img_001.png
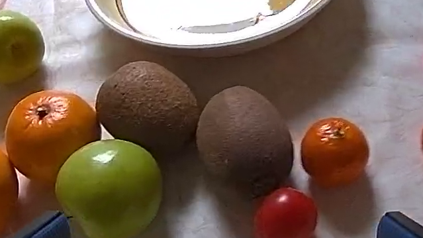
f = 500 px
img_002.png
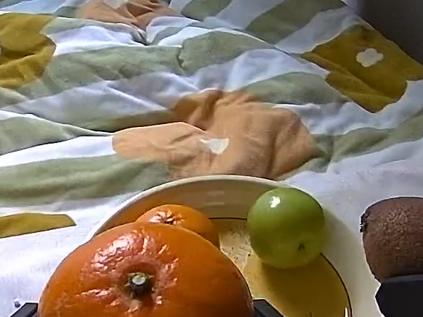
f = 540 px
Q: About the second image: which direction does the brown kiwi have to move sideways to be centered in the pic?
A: Left
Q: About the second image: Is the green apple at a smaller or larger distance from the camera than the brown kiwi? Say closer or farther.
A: Farther
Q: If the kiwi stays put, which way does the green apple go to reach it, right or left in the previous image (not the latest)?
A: Right
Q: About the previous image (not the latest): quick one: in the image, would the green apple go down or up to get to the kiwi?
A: Up
